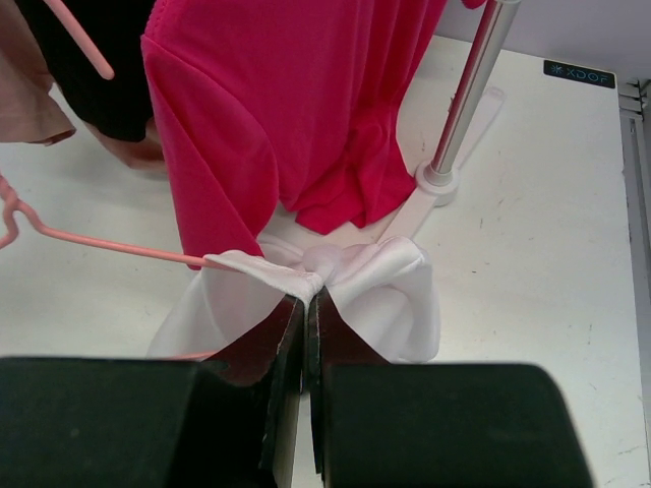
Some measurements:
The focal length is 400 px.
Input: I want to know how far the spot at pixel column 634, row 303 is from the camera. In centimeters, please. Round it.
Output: 46 cm.
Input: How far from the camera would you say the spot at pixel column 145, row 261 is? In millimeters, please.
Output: 467 mm.
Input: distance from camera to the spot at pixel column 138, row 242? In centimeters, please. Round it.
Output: 48 cm.
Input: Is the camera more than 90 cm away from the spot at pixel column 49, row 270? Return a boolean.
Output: False
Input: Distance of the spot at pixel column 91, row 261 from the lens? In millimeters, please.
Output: 465 mm.
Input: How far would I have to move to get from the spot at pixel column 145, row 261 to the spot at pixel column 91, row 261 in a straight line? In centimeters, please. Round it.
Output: 6 cm.
